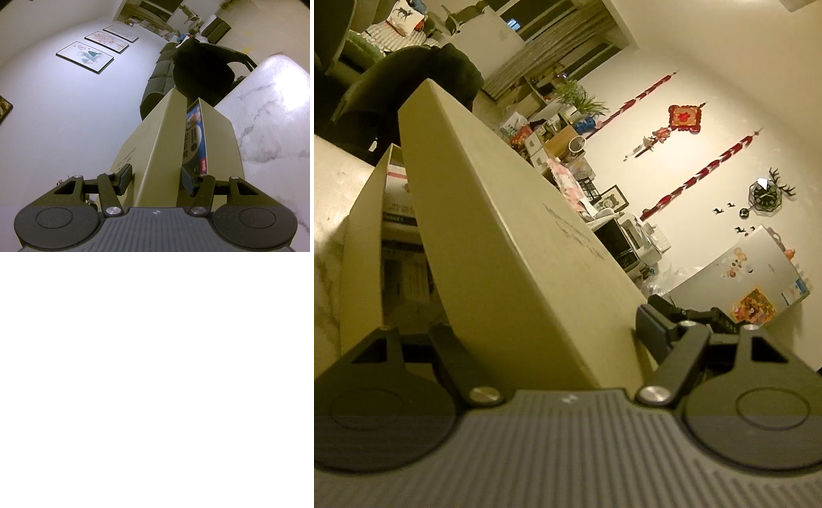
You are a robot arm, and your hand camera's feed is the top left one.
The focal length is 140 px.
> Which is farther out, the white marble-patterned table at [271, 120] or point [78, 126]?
point [78, 126]
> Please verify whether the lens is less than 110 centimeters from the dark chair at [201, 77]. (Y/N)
Y
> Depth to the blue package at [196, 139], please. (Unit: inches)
10.2 inches
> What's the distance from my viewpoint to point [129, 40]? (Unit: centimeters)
240.4 centimeters
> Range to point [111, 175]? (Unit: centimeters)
10.0 centimeters
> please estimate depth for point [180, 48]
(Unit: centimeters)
77.6 centimeters
